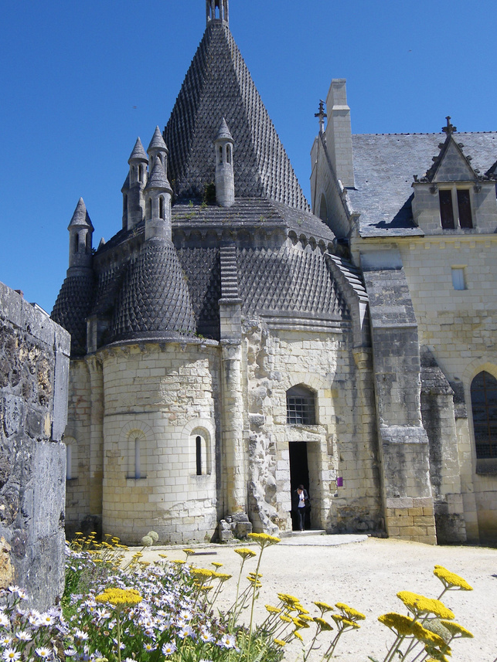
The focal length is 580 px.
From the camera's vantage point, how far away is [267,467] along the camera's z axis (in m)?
14.4

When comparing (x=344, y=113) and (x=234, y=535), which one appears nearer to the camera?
(x=234, y=535)

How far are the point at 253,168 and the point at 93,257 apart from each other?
5.60 meters

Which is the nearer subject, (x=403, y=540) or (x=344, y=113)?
(x=403, y=540)

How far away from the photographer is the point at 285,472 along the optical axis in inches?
575

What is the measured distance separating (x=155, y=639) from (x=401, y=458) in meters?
12.4

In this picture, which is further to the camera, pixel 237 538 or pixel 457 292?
pixel 457 292

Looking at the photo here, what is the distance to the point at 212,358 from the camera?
1432cm

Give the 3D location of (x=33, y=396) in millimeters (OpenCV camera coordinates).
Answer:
(-1437, 439, 3825)

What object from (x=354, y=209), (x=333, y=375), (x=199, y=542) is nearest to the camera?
(x=199, y=542)

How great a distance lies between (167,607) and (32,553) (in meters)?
1.05

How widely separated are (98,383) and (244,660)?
11.8 meters

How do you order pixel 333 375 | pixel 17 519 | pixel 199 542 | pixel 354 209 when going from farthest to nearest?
pixel 354 209
pixel 333 375
pixel 199 542
pixel 17 519

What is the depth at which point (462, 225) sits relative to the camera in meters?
18.3

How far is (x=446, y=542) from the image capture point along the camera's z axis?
50.0 ft

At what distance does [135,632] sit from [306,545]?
33.7ft

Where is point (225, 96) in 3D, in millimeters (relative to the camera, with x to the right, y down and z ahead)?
(-774, -7744, 19379)

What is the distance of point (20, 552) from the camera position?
11.4 ft

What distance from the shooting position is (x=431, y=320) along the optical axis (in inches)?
687

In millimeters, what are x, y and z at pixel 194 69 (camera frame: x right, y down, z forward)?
(-1892, -9109, 20436)

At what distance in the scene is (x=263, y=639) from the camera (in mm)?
4794

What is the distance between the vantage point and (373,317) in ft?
52.8

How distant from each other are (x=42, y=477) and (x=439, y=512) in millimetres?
13718
